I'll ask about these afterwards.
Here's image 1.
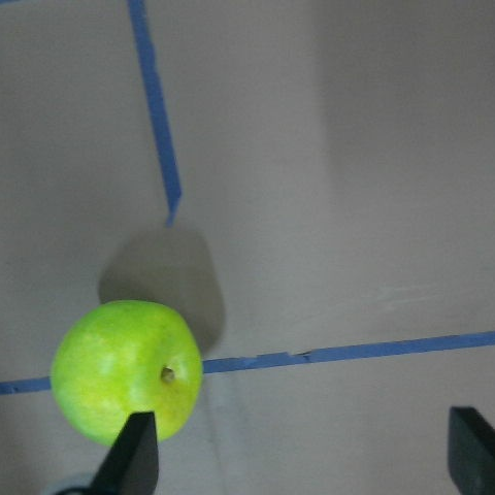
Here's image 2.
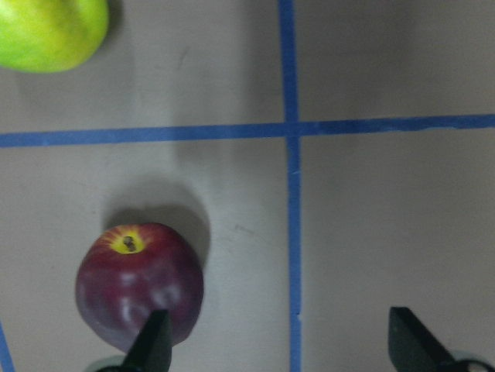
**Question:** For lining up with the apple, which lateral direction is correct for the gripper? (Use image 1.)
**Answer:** left

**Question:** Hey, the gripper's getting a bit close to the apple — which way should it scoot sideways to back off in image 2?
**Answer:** right

